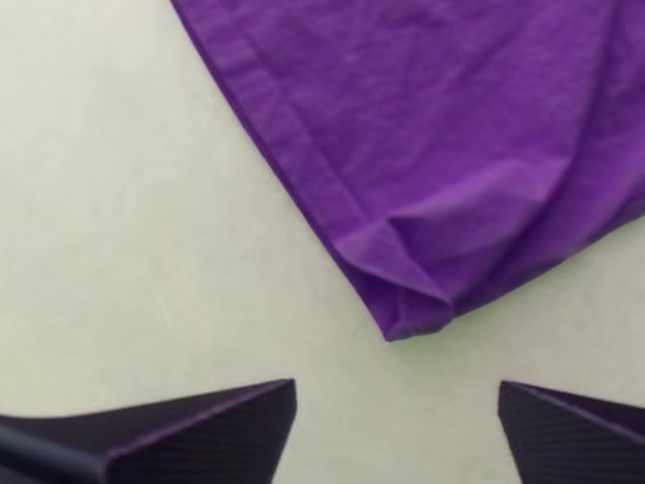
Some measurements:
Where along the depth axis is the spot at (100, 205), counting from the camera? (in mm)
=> 220
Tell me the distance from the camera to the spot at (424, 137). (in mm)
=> 196
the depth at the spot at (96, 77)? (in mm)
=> 216
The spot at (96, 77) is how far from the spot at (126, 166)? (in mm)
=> 62
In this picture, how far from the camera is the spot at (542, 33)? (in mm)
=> 186
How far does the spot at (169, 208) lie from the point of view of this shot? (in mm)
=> 216
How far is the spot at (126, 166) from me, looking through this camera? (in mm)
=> 217
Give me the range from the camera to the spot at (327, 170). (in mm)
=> 201
